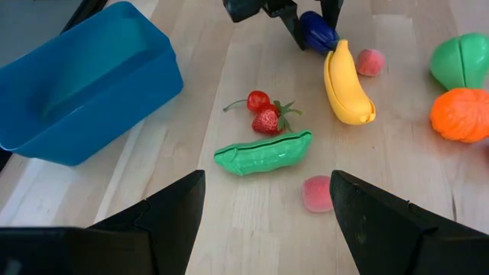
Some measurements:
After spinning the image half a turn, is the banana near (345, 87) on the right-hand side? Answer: No
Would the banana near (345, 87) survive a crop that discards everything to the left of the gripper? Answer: Yes
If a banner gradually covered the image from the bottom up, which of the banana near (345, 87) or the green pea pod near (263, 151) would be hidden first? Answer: The green pea pod
